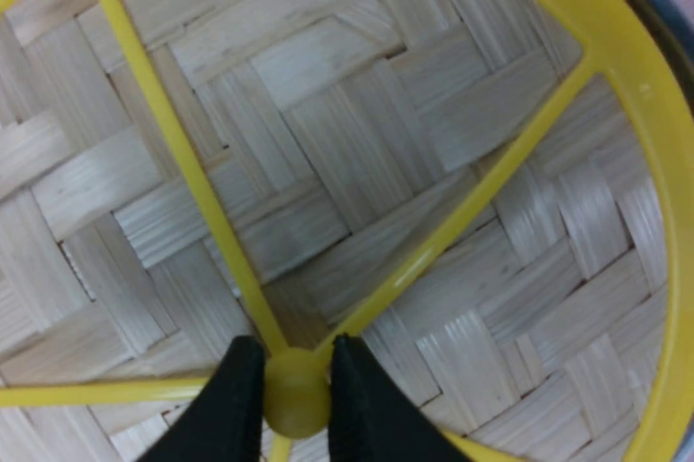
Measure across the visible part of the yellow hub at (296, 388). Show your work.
Physical span: about 1.7 cm
Endpoints: (296, 348), (296, 438)
Span in the image = 438 - 348 = 90 px
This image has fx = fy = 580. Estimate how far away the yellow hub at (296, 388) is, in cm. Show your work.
Distance = focal length * physical span / span in the image = 580 * 1.7 / 90 = 11.0 cm
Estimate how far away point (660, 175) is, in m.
0.140
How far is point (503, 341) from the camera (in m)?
0.135
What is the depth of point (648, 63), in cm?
13.3
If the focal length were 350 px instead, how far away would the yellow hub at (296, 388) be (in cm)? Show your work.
Distance = focal length * physical span / span in the image = 350 * 1.7 / 90 = 6.6 cm
